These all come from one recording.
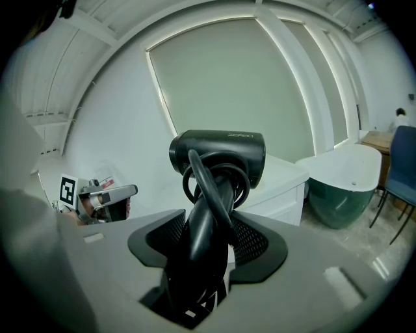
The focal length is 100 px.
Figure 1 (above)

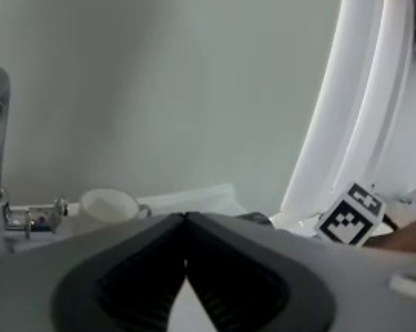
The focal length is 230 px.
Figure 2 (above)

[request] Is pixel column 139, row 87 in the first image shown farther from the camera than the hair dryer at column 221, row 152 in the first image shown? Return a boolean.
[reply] true
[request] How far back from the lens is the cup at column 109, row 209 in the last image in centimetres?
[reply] 28.8
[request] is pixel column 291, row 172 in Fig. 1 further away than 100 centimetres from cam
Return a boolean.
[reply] false
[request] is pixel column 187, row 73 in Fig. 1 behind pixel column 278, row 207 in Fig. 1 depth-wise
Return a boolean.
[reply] true
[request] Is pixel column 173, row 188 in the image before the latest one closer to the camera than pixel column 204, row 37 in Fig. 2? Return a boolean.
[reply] false
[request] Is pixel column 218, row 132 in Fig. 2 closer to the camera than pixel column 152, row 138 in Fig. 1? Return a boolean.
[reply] true
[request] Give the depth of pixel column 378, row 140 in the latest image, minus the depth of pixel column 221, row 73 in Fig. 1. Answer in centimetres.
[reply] 116.5
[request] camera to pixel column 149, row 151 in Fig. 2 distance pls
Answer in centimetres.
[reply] 59.0
